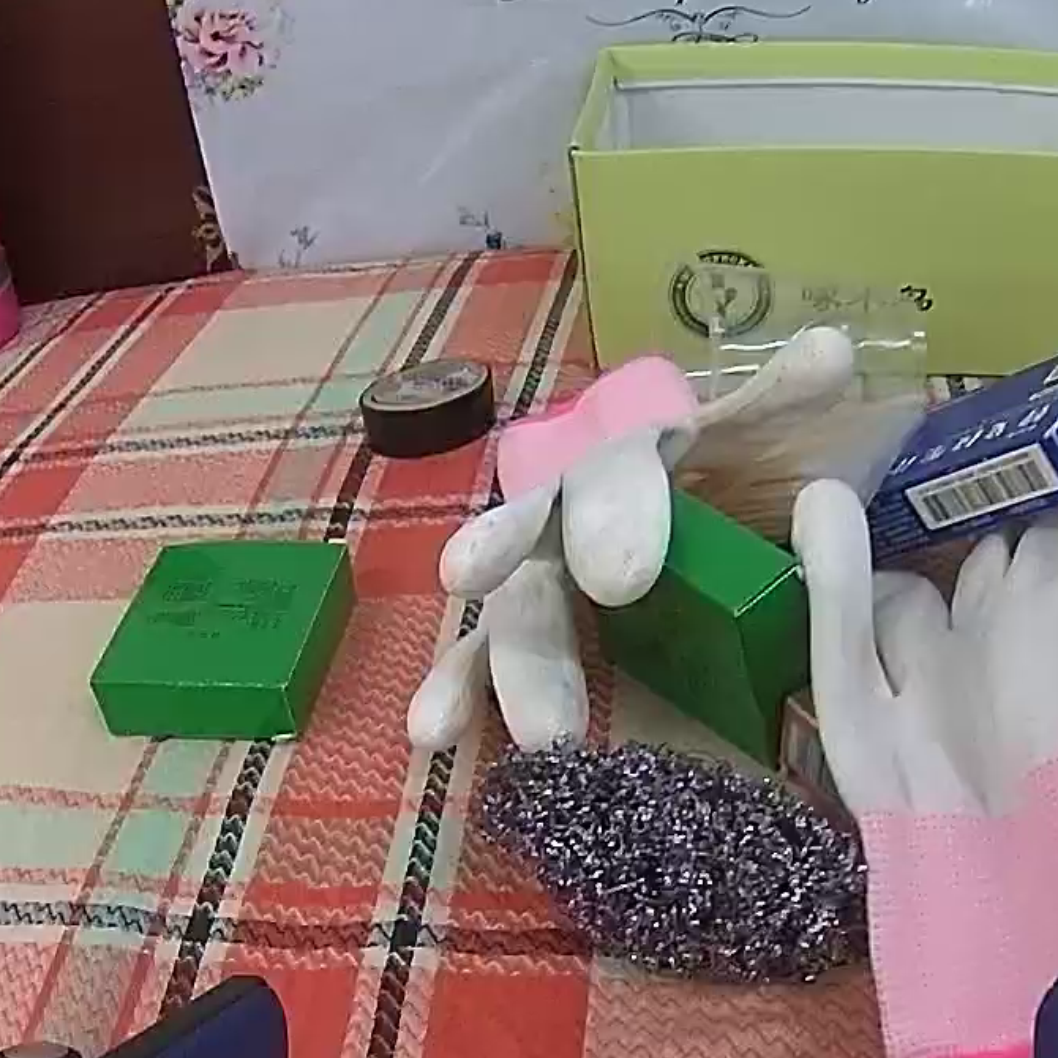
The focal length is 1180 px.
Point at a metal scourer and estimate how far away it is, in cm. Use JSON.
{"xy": [676, 840], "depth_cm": 22.7}
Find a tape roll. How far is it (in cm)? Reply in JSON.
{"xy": [431, 409], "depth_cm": 37.8}
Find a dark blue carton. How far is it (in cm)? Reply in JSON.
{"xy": [1008, 446], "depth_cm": 25.3}
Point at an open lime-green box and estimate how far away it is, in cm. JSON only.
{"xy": [952, 264], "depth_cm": 37.8}
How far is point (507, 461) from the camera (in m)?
0.36
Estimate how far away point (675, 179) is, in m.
0.36
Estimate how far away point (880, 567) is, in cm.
29.0
